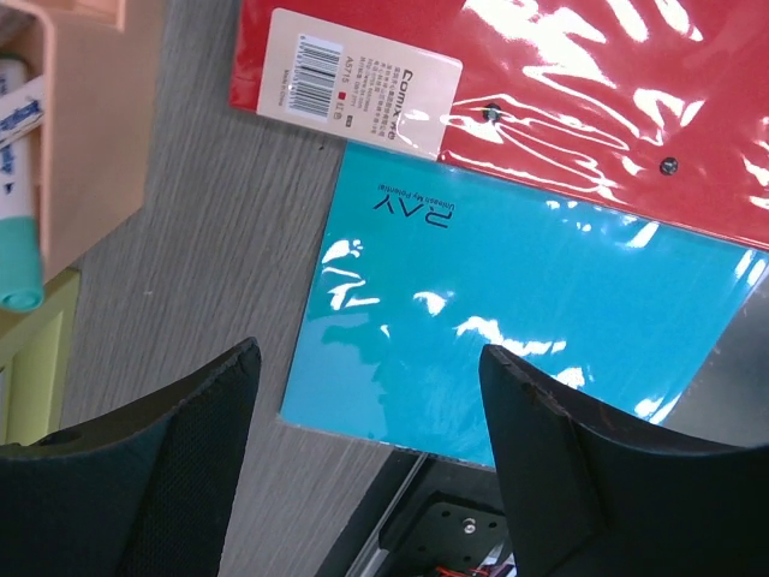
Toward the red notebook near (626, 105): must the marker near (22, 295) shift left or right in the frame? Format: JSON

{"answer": "right"}

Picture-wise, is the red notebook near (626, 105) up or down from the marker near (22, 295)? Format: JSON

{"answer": "up"}

